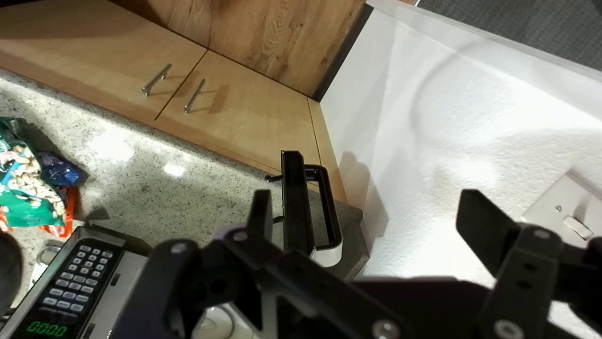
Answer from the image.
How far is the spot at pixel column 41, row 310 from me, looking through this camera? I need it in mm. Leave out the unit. 524
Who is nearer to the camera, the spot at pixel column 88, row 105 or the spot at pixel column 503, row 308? spot at pixel column 503, row 308
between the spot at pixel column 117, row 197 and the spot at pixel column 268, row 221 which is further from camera spot at pixel column 117, row 197
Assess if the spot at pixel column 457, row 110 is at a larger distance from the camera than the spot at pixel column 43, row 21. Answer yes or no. No.
